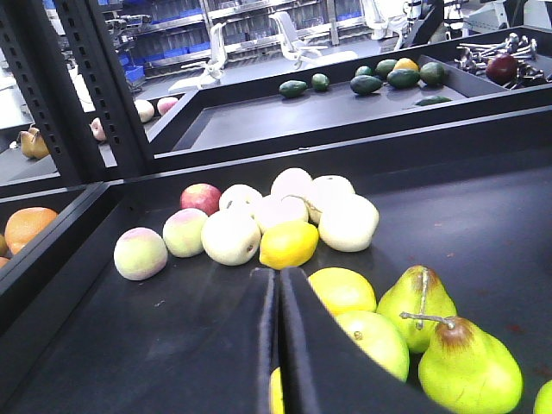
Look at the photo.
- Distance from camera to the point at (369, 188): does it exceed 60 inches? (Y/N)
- N
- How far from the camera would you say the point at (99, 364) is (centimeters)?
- 50.7 centimeters or so.
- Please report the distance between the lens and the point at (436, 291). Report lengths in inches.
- It's 15.8 inches away.
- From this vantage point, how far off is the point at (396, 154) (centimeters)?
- Around 79.0 centimeters.
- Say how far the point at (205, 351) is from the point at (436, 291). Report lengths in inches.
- Around 14.5 inches.
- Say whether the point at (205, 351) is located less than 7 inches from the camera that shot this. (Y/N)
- Y
